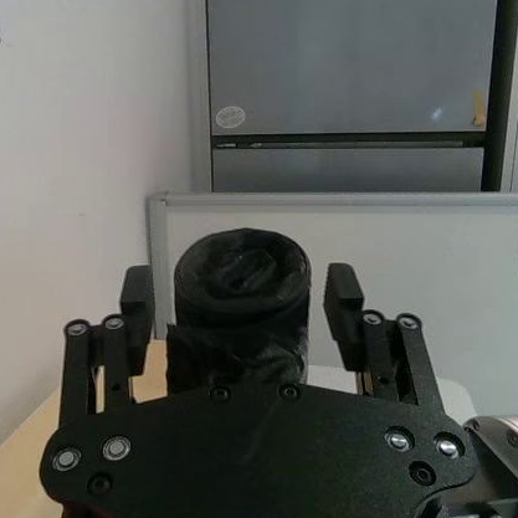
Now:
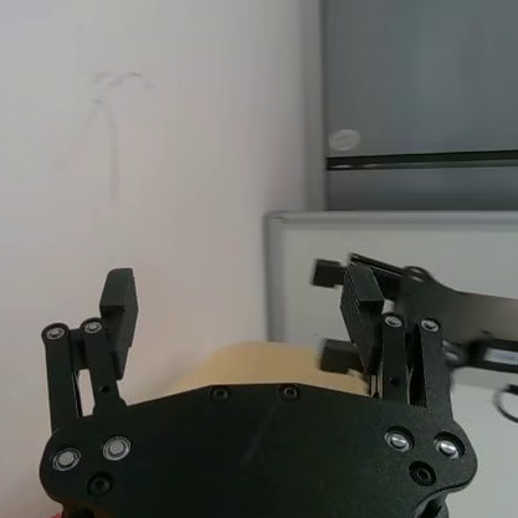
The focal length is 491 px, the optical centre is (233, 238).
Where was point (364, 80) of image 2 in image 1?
[249, 56]
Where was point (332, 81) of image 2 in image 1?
[217, 56]
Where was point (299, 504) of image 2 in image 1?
on the gripper
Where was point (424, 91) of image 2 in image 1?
[307, 71]
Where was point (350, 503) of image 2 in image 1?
on the gripper
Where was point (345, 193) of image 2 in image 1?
[232, 172]
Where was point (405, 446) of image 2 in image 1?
on the gripper
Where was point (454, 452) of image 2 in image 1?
on the gripper
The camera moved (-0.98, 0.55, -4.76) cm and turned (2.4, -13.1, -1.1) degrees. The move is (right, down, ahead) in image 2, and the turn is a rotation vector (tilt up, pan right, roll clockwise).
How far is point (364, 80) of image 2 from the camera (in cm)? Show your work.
Same point in image 1: (249, 56)
Lens distortion: small
Without the rotation = (249, 56) rotated by (-2.4, 13.1, 1.1) degrees = (367, 75)
Parallax in y = 75 - 80 = -5 px, too small to triangulate
Depth ≈ 126.0 cm
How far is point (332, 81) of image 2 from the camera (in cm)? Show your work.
Same point in image 1: (217, 56)
Lens distortion: small
Without the rotation = (217, 56) rotated by (-2.4, 13.1, 1.1) degrees = (333, 77)
Parallax in y = 77 - 81 = -4 px, too small to triangulate
Depth ≈ 128.7 cm
